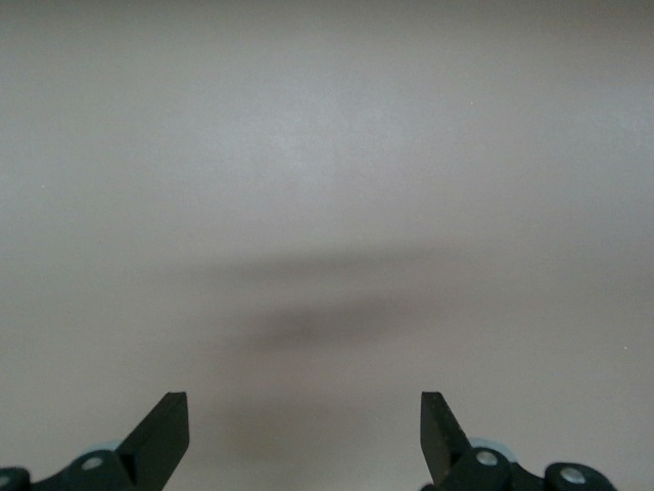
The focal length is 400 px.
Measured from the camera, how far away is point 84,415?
554 millimetres

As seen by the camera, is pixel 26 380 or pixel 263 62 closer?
pixel 263 62

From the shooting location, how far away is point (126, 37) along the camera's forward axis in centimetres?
49.0

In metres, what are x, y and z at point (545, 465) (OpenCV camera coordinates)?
(0.323, 0.324, 0.589)

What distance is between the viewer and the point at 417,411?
57.0cm

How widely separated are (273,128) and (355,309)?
0.265 m

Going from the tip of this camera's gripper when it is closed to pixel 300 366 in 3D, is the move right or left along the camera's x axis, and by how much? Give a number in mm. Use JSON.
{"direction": "left", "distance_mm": 31}

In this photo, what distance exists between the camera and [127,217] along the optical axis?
52.0cm

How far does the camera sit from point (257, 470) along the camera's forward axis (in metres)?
0.574

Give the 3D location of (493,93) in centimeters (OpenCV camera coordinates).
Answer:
(21.3, -20.5, 51.6)

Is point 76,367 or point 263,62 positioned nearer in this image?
point 263,62

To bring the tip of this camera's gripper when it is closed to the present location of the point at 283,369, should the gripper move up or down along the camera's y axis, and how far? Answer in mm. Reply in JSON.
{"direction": "down", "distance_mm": 106}

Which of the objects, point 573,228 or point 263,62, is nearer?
point 263,62

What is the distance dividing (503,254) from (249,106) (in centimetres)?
39.3

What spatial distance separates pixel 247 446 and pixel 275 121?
0.456 m

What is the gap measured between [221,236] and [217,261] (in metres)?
0.034

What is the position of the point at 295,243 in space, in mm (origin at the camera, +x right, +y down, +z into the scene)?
(-46, -8, 533)

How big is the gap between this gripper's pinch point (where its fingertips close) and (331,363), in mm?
405

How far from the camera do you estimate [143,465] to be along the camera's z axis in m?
0.116

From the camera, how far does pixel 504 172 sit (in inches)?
20.89

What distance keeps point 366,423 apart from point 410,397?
0.244ft

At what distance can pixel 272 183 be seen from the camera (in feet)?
1.710

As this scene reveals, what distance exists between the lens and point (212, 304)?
0.540m

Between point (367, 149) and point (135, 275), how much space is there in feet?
1.156

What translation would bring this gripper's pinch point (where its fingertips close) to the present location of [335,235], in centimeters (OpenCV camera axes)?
(1.8, -8.1, 37.0)
